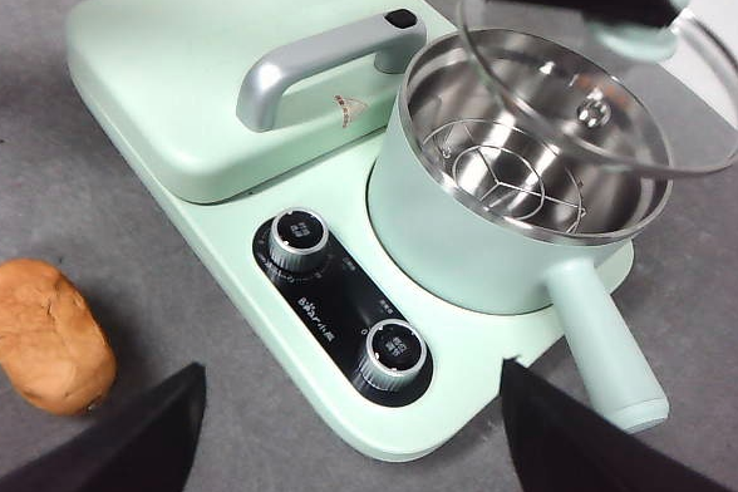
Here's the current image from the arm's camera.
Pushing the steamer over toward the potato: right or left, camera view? left
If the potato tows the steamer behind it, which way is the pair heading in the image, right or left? left
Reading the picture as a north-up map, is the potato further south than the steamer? yes
